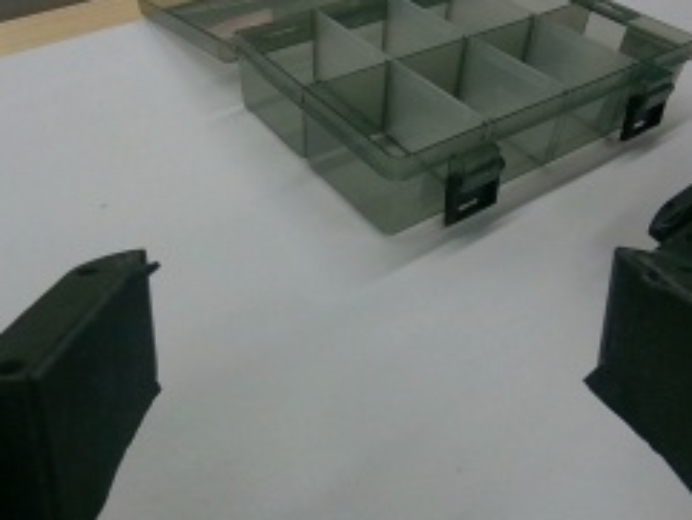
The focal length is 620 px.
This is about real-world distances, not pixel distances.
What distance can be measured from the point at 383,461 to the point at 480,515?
32mm

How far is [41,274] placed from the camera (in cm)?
23.6

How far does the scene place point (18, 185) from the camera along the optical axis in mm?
273

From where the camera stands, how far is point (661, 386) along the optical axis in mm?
86

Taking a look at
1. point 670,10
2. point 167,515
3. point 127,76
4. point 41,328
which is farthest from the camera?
point 670,10

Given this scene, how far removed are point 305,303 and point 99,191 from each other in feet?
0.370

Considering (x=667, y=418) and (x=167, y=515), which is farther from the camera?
(x=167, y=515)

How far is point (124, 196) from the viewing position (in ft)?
0.887

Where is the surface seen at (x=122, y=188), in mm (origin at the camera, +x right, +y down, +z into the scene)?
(-100, -32, 274)

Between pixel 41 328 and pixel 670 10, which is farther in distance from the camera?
pixel 670 10

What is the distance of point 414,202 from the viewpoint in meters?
0.251

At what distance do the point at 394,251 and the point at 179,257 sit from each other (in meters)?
0.087

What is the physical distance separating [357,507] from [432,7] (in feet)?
0.949

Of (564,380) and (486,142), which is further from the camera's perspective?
(486,142)

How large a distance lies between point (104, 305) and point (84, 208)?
7.94 inches

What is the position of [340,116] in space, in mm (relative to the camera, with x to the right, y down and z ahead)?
(-2, -58, 249)

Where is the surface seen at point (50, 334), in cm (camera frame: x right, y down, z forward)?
(-3.5, 0.9, 7.3)

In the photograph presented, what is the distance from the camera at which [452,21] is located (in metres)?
0.368

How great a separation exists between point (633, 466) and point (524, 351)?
0.049 m

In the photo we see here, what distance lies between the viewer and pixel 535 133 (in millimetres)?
272

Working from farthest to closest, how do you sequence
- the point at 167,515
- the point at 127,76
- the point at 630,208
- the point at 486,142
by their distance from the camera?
the point at 127,76, the point at 630,208, the point at 486,142, the point at 167,515

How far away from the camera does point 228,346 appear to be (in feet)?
0.713

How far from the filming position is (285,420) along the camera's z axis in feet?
0.651
